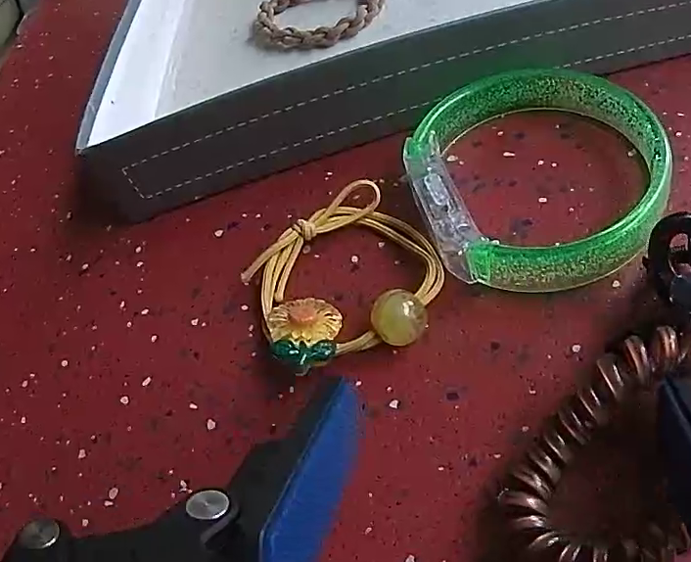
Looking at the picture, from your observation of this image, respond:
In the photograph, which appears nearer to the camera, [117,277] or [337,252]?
[337,252]

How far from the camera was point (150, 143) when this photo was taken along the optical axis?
0.182 m

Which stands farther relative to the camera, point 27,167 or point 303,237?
point 27,167

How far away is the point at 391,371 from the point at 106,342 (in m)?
0.098

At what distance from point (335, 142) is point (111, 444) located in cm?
11.7

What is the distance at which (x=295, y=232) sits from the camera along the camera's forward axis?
0.565 feet

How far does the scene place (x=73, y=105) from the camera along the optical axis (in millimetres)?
293

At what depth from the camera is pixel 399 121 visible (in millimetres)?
188

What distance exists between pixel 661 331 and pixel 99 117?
0.193 metres

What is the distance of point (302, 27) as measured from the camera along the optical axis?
0.246 metres

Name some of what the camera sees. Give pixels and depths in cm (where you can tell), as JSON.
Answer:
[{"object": "green bangle", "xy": [538, 178]}, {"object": "flower", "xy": [344, 287], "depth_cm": 16.7}, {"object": "brown coil hair tie", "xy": [596, 482]}, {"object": "braided brown tie", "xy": [319, 7]}]

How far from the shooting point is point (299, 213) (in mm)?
188

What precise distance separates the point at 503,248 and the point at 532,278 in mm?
10

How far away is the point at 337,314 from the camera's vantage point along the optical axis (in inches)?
6.23

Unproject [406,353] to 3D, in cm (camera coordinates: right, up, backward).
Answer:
(1.5, -1.8, -14.9)

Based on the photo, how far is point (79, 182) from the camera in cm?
24.4

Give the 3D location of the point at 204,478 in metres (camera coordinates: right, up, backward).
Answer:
(-0.039, -0.050, -0.149)

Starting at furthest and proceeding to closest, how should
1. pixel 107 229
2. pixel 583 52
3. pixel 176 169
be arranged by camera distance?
pixel 107 229 → pixel 176 169 → pixel 583 52
